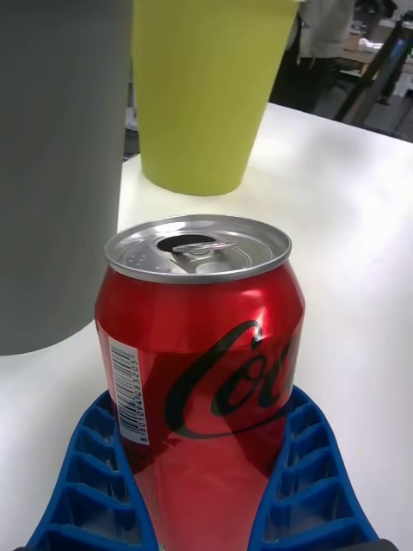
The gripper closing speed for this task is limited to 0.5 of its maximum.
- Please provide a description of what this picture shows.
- An opened red beverage can with dark script lettering stands between two blue gripper fingers, with a gray container and a yellow-green container behind it on a white surface.
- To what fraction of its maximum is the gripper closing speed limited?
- 0.5 of its maximum
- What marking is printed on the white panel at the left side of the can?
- A black barcode with digits beside it is printed on the white panel.
- What's the distance from my viewpoint to the surface at <109, 9> (centimetres)? A rough figure will do.
- 15cm
- From the camera's point of view, which is nearer: the green bin at <206, 86> or the gray bin at <52, 172>?
- The gray bin
- What's the camera's distance to the surface at <47, 124> (centimetres)? A rough figure will do.
- 16cm
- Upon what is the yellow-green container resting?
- The yellow-green container is resting on a white tabletop.
